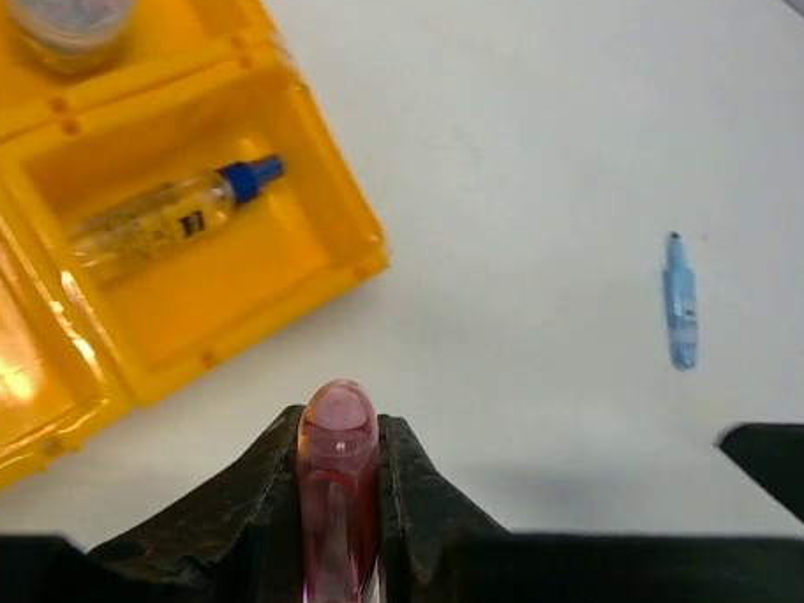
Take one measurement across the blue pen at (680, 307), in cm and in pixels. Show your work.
True size ~ 11.6 cm
Endpoints: (676, 233), (684, 370)
Apparent size = sqrt((684 - 676)**2 + (370 - 233)**2) = 137 px
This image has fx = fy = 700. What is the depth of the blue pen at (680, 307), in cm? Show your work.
Depth = focal length * true size / apparent size = 700 * 11.6 / 137 = 59.3 cm
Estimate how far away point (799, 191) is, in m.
0.691
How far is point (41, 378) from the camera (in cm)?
33.3
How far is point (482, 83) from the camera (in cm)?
49.6
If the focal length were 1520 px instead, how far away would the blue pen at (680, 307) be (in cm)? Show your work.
Depth = focal length * true size / apparent size = 1520 * 11.6 / 137 = 128.7 cm
